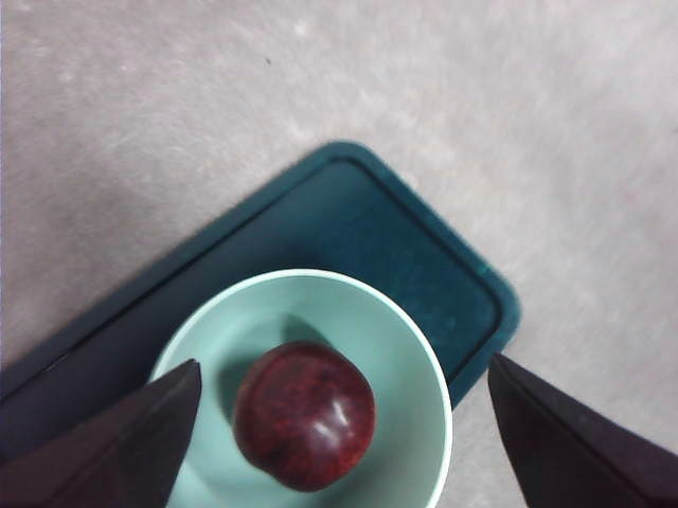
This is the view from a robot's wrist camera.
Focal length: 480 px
At which pixel can you see a plum, and how far away, in mm? -> <304, 414>, 195 millimeters
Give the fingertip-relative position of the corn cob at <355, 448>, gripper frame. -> I can't spot any corn cob.
